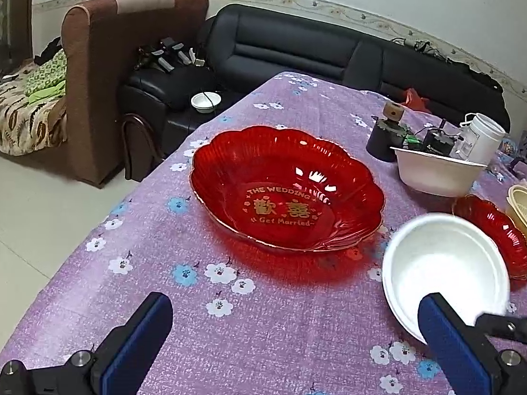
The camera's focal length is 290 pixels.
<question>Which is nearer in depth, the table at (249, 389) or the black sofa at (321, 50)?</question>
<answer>the table</answer>
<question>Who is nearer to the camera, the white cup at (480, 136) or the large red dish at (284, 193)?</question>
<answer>the large red dish</answer>
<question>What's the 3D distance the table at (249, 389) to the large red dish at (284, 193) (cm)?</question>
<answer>21.8 cm</answer>
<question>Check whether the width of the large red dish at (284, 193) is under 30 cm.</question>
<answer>yes</answer>
